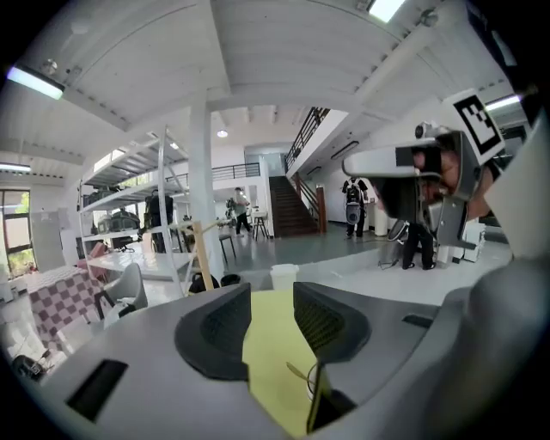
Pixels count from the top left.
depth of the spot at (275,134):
5.70 m
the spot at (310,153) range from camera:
3.44 m
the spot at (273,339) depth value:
0.28 m
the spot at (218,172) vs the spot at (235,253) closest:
the spot at (235,253)
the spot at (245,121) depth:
5.51 m
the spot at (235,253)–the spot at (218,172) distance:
5.22 m
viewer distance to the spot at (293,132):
5.67 m
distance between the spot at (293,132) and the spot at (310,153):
3.28 m
